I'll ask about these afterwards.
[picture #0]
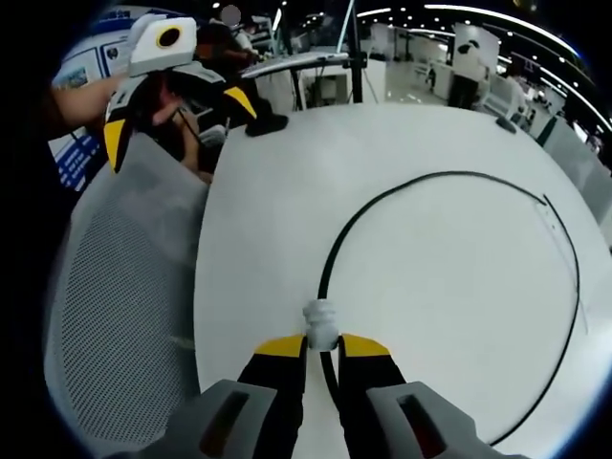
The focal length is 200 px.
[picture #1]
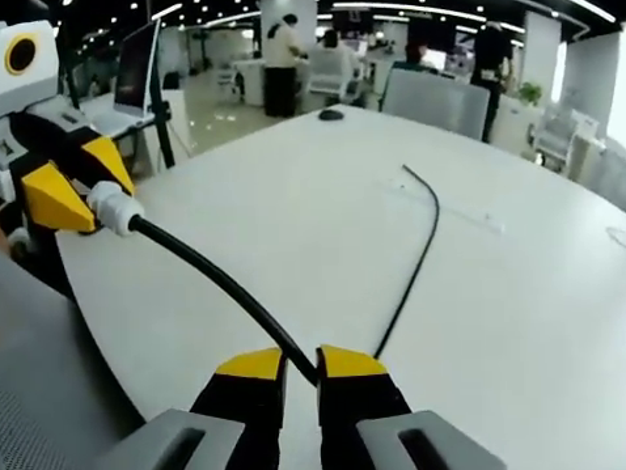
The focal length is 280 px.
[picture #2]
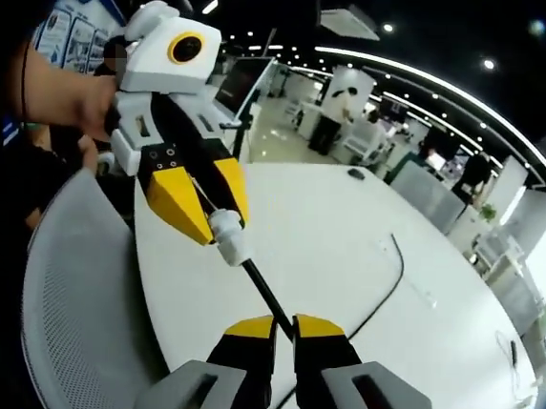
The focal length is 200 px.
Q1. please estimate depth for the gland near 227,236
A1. The estimated depth of the gland near 227,236 from the camera is 10.5 cm.

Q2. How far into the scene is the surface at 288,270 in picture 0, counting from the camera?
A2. The image puts the surface at 288,270 in picture 0 at a depth of 20.5 cm.

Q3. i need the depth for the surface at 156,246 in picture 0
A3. The z-distance from the camera to the surface at 156,246 in picture 0 is 21.0 cm.

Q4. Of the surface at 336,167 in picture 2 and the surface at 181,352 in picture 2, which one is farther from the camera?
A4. Between the surface at 181,352 in picture 2 and the surface at 336,167 in picture 2, the one lying at greater depth is the surface at 336,167 in picture 2.

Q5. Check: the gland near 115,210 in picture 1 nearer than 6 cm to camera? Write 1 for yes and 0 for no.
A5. 0

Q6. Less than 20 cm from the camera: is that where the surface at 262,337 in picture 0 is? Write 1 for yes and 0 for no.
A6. 1

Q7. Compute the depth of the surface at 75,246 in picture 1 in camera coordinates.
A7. The distance between the camera and the surface at 75,246 in picture 1 comes out to 38.4 cm.

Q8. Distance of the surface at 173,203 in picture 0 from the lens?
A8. The depth of the surface at 173,203 in picture 0 is 25.1 cm.

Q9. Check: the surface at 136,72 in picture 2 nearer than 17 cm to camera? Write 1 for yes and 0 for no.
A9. 1

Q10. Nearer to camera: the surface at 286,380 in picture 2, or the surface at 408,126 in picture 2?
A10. Of the surface at 286,380 in picture 2 and the surface at 408,126 in picture 2, the camera is closer to the surface at 286,380 in picture 2.

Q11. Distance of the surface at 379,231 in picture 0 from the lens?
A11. Relative to the camera, the surface at 379,231 in picture 0 sits at a depth of 22.0 cm.

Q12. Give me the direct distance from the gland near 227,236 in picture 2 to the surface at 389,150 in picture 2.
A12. A straight line from the gland near 227,236 in picture 2 to the surface at 389,150 in picture 2 would be 585.8 cm long.

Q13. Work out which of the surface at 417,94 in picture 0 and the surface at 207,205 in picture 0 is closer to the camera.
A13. Of the surface at 417,94 in picture 0 and the surface at 207,205 in picture 0, the camera is closer to the surface at 207,205 in picture 0.

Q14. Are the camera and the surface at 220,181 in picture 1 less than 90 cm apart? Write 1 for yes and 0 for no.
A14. 1

